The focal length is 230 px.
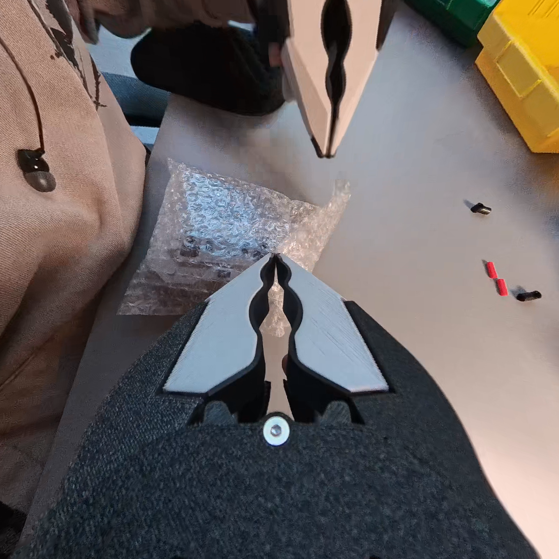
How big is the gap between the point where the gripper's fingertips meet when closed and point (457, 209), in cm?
21.7

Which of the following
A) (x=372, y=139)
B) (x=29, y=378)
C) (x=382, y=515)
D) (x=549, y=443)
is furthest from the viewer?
(x=372, y=139)

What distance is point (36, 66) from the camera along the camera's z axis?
0.135 metres

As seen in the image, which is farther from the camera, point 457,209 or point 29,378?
point 457,209

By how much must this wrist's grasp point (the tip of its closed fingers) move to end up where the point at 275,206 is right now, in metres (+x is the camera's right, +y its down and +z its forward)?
(-0.003, -0.042, 0.031)

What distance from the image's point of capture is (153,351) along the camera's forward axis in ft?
0.243

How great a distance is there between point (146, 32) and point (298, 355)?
0.395 metres

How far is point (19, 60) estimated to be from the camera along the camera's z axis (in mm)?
129

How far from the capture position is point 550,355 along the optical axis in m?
0.197

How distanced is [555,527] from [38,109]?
0.417 m

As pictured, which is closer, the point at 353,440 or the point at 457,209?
the point at 353,440

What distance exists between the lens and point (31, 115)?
136 mm

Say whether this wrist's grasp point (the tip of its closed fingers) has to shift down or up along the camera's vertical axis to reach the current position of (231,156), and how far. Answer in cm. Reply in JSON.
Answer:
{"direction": "up", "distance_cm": 11.2}

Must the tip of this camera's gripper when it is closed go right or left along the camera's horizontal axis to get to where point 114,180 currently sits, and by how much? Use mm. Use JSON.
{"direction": "left", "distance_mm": 131}

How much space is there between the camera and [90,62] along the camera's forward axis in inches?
7.66

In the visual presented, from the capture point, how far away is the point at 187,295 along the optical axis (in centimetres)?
15.5

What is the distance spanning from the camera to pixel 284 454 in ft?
0.163

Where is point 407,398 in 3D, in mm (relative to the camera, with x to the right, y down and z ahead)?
(34, 31, 62)

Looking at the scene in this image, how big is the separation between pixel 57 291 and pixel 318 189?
0.733 feet

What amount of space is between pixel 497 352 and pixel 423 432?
0.202m

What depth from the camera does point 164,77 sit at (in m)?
0.256

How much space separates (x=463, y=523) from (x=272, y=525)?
0.032 metres

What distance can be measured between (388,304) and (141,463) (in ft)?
0.640

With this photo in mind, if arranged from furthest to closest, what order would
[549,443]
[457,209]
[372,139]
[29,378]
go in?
[372,139] > [457,209] > [549,443] > [29,378]

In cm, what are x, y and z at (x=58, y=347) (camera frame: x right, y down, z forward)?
(-15.1, 4.6, 16.0)

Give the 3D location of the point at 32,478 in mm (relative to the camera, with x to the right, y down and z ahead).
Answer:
(-150, 121, 143)

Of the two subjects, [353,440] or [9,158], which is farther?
[9,158]
